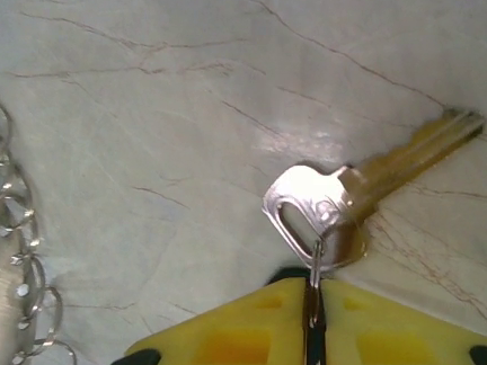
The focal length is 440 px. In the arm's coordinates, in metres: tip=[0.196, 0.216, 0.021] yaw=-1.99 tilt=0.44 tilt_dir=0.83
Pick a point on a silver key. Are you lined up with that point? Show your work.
Silver key: at (347, 190)
Spot straight below the gripper: (331, 273)
Gap right in the picture ≈ 0.003 m
Gap up in the picture ≈ 0.022 m
Picture right, in the arm's axes = (cos(yaw), sin(yaw)) = (cos(-1.99), sin(-1.99)) = (-0.407, -0.913)
Picture up, in the arm's axes = (-sin(yaw), cos(yaw)) = (0.913, -0.407)
Move = gap right * picture right + gap up * picture up = 0.003 * (-0.407, -0.913) + 0.022 * (0.913, -0.407) = (0.019, -0.012) m
Target = tip + move = (0.196, 0.216) + (0.019, -0.012) = (0.215, 0.204) m
Distance to move = sqrt(0.019^2 + (-0.012)^2) = 0.022 m
Lined up (within 0.02 m)? 0.022 >= 0.02, so no
